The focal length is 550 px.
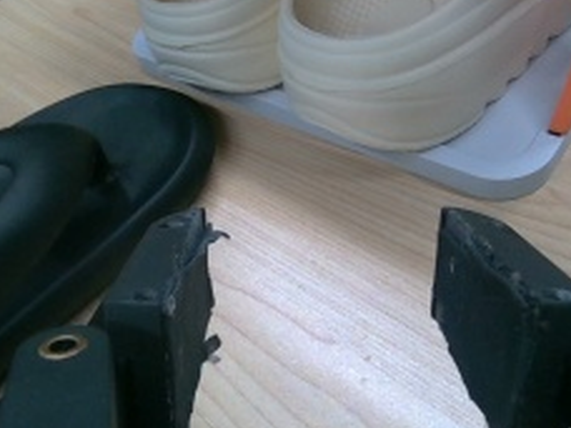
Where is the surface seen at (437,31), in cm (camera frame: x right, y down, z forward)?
(5.1, -6.1, 18.4)

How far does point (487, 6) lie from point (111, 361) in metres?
0.177

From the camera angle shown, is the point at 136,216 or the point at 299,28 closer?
the point at 299,28

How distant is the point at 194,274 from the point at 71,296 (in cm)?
14.6

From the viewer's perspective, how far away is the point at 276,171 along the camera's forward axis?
24.7 cm

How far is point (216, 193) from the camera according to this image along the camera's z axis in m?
0.247

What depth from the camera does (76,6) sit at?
1.277 feet

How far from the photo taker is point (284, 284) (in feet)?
0.691

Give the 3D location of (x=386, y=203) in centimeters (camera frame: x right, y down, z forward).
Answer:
(4.1, -0.4, 22.2)

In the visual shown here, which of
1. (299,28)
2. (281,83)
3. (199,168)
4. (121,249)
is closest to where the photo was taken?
(299,28)

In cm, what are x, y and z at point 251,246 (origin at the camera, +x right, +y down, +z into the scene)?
(-1.4, 1.4, 22.5)

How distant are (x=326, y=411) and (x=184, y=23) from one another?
16.6 centimetres

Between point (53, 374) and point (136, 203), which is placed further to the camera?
point (136, 203)

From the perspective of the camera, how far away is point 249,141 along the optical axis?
10.37 inches

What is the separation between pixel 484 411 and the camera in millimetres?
86

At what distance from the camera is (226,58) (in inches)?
9.50

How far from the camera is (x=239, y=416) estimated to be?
0.183 m

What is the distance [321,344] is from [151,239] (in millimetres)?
115

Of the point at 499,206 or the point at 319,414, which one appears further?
the point at 499,206

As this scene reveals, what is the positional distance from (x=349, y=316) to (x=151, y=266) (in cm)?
12.6

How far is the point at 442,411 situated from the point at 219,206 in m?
0.126

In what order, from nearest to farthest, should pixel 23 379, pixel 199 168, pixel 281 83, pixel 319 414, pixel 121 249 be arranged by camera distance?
1. pixel 23 379
2. pixel 319 414
3. pixel 121 249
4. pixel 199 168
5. pixel 281 83

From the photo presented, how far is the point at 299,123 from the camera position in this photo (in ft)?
0.833
